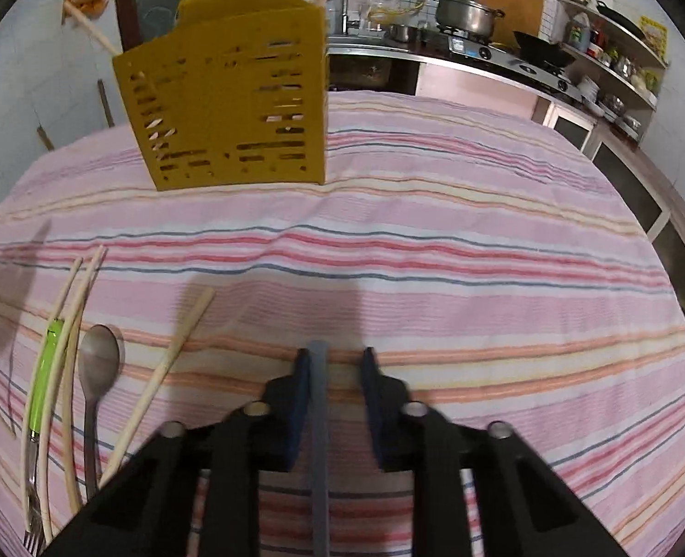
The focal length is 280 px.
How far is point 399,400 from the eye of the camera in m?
0.080

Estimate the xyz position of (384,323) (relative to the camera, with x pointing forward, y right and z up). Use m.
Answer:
(0.136, 0.020, -0.022)

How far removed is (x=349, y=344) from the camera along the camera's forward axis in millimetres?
130

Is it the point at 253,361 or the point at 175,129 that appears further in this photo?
the point at 175,129

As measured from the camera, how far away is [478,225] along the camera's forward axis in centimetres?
17.9

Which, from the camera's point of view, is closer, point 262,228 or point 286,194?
point 262,228

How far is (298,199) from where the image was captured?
187 mm

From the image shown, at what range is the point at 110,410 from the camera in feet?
0.318

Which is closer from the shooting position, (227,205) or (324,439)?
(324,439)

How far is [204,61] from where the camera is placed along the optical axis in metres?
0.123

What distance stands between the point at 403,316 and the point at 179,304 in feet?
0.393

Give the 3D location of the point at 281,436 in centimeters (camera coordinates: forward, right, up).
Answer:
(6.5, -1.6, -4.2)

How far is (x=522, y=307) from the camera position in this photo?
143 mm

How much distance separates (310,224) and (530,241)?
0.158 meters

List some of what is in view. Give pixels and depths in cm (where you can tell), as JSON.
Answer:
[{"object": "striped bench", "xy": [471, 256], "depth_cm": 16.3}, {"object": "green-handled fork", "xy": [44, 369]}, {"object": "loose chopstick", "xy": [160, 375], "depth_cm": 11.2}, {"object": "spoon", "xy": [99, 357], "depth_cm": 10.9}, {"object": "slim blue-grey handle", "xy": [319, 440], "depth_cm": 10.1}]

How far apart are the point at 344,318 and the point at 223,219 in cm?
10.6

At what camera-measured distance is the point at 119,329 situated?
0.124 meters

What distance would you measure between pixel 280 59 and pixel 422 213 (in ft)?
0.447
